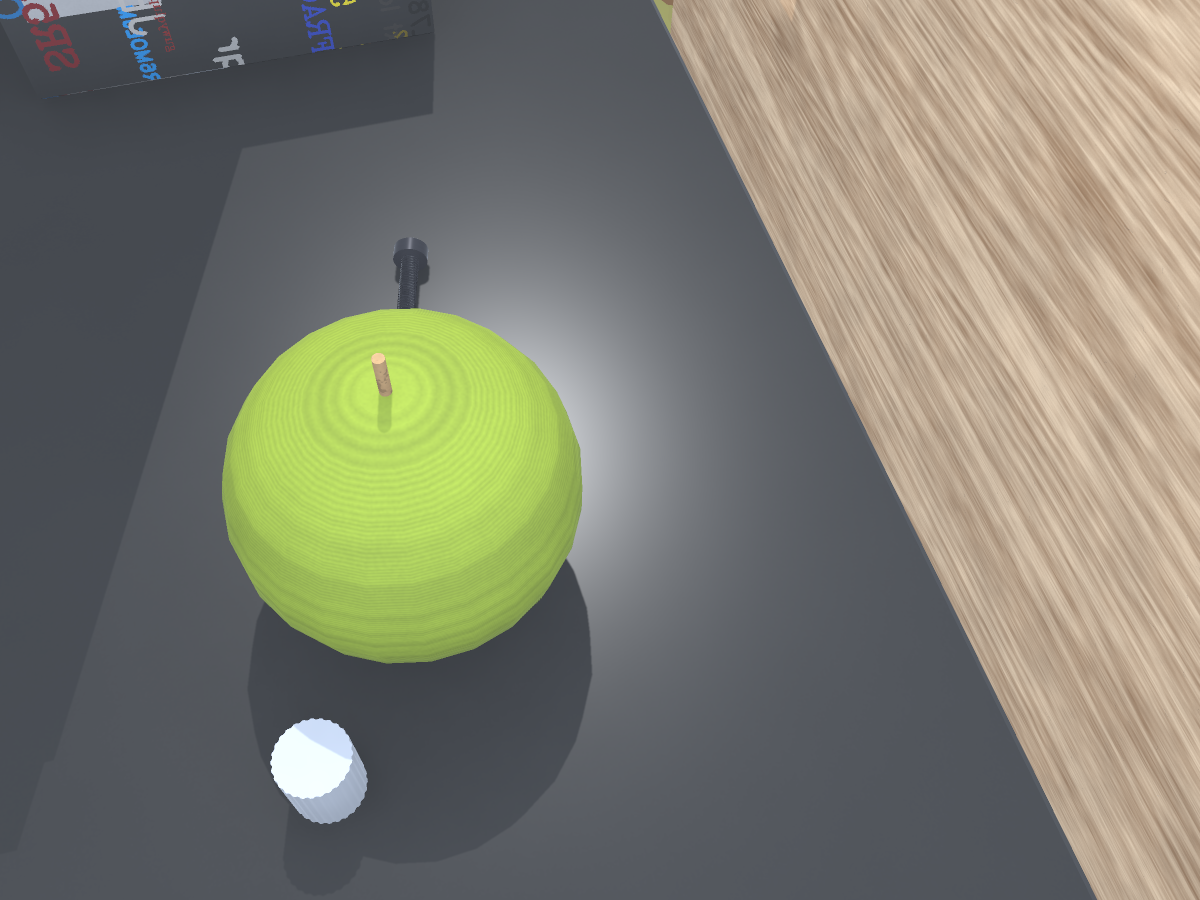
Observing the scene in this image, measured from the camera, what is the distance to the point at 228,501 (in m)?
0.217

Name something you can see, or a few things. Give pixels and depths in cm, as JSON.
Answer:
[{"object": "cap", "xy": [319, 770], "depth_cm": 21.8}]

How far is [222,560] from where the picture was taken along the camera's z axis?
264mm

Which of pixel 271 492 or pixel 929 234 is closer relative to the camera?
pixel 271 492

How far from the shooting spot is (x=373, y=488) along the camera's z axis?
200 millimetres

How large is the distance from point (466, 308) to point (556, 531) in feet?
0.348

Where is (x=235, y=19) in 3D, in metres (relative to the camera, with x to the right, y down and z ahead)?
(-0.113, -0.133, 0.343)

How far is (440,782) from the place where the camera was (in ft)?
0.779

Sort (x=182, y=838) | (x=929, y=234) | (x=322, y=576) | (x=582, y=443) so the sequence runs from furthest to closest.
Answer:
(x=929, y=234)
(x=582, y=443)
(x=182, y=838)
(x=322, y=576)

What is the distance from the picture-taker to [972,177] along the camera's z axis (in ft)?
2.842

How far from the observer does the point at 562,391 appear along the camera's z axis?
293 millimetres

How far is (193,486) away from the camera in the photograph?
274mm

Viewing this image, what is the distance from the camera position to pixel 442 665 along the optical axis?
0.251 m

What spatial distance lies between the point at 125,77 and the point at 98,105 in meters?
0.012

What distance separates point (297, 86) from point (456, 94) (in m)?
0.051

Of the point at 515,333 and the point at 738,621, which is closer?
the point at 738,621

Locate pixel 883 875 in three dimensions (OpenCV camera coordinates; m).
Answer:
(0.059, 0.088, 0.230)
